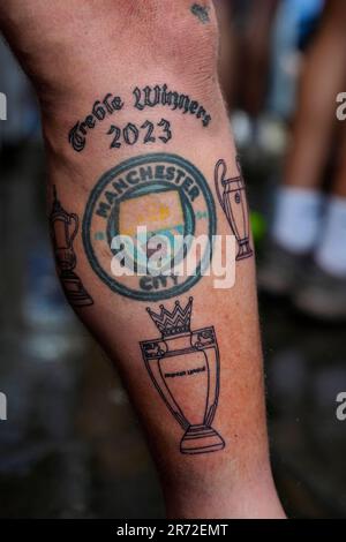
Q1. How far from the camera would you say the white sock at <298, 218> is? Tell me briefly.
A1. Depth: 219 cm.

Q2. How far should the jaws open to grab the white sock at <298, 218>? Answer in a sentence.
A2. It's about 8 cm across.

